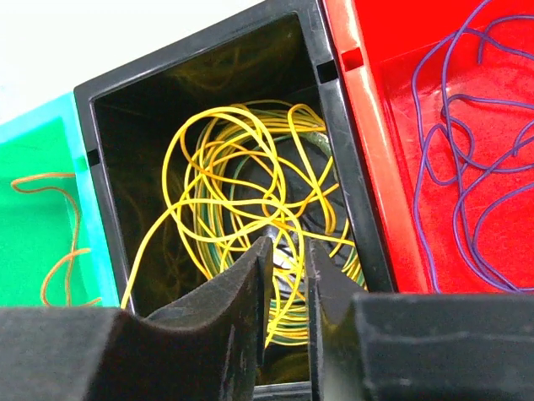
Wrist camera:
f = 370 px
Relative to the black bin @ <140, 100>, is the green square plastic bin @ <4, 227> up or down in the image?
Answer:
down
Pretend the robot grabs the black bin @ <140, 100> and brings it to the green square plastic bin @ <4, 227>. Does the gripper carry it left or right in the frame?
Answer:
left
